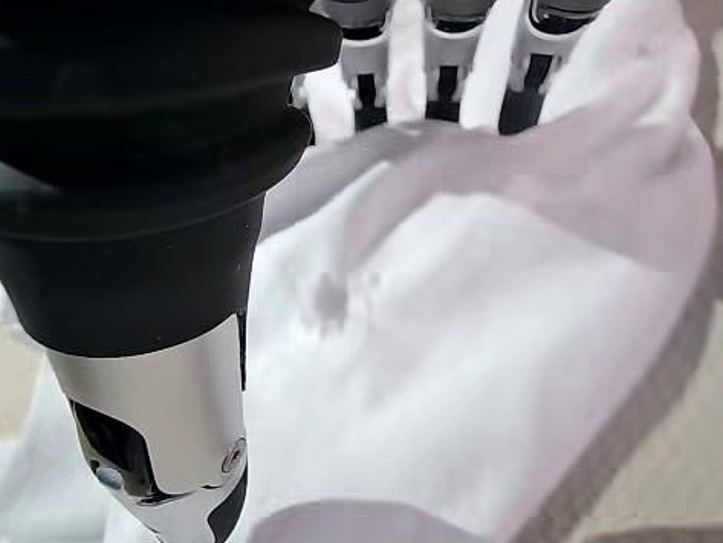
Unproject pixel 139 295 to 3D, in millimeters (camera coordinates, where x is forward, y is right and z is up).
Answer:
(54, -24, -3)

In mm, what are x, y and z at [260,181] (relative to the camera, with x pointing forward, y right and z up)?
(54, -11, 10)

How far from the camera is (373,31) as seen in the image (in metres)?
0.143

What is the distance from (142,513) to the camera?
7.6 cm

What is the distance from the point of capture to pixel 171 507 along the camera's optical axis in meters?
0.076

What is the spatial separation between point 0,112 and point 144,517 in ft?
0.211

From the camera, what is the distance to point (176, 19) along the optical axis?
0.041 metres

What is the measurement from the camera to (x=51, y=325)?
5.4cm

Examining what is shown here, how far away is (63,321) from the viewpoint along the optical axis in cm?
5.4

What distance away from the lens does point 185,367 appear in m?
0.063

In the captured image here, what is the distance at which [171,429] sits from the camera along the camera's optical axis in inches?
2.64

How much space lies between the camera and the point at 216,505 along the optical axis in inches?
3.24

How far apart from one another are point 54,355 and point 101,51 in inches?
1.48

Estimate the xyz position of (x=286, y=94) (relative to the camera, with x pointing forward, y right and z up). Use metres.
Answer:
(0.058, -0.009, 0.021)

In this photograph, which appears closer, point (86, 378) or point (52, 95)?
point (52, 95)

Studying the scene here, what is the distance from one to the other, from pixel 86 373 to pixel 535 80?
15.1 cm

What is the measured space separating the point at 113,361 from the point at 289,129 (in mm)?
35

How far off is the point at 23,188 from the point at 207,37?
0.021m
